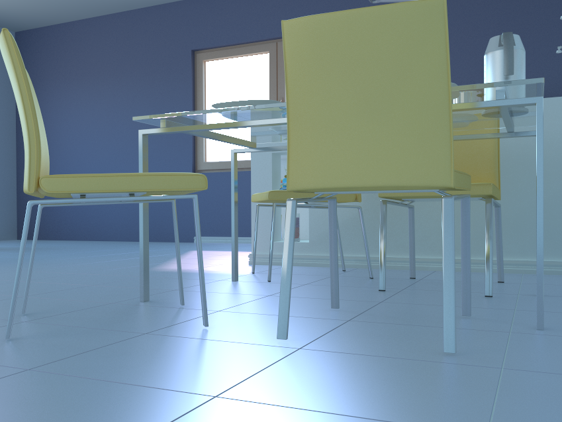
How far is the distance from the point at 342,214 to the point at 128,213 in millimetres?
3794

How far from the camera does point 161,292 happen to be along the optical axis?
2106 millimetres

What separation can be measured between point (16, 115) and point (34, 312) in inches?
238

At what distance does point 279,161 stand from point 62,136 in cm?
422

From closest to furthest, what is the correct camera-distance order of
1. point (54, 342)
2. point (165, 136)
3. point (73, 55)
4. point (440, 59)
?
1. point (440, 59)
2. point (54, 342)
3. point (165, 136)
4. point (73, 55)

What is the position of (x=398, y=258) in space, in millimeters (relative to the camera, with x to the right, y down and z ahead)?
(590, 236, 2962)

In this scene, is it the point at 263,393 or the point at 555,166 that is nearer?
the point at 263,393

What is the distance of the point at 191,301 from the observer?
188cm

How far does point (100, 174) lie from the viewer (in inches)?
53.4

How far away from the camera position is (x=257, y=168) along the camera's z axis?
10.8 ft

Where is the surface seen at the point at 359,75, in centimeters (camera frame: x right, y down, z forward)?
(16, -28, 123)

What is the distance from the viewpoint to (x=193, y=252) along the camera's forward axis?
14.4 feet

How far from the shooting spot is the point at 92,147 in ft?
21.4

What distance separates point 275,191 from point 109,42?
4.76 metres

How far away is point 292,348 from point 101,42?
6.03 meters

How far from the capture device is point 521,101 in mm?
1431

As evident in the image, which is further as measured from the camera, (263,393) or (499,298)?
(499,298)

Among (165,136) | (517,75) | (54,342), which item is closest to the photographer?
(54,342)

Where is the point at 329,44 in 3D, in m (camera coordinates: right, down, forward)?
(0.10, -0.35, 1.24)

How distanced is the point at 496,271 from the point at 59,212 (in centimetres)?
532

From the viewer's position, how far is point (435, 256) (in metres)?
2.90

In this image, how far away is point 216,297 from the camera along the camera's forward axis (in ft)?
6.45

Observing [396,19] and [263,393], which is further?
[396,19]
